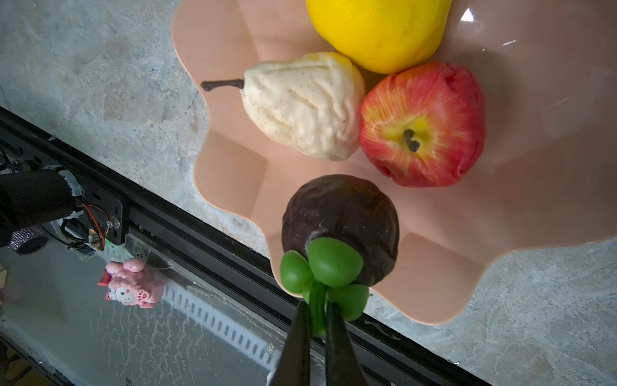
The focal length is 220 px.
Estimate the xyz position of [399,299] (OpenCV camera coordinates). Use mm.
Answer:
(54, 68, 143)

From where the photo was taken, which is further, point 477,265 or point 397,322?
point 397,322

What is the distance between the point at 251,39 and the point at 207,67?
0.036 metres

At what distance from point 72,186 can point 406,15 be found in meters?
0.406

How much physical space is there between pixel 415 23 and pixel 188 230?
0.941 feet

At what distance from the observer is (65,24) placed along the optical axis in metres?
0.245

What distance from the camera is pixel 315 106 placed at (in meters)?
0.119

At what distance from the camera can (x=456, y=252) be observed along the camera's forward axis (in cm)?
14.2

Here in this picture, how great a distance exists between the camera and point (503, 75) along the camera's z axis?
0.131 m

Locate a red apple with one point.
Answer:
[422,123]

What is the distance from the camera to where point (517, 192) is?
0.127m

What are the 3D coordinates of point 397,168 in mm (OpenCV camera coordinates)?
(44, -11, 119)

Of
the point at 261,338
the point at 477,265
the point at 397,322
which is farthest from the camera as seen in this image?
the point at 261,338

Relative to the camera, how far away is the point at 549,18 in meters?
0.110

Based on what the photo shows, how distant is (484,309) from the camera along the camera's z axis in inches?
7.47

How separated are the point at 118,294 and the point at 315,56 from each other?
332 millimetres

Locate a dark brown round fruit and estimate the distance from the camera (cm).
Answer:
[341, 214], 9.1 cm

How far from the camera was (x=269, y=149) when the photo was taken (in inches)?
7.21

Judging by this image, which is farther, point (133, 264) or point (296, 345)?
point (133, 264)
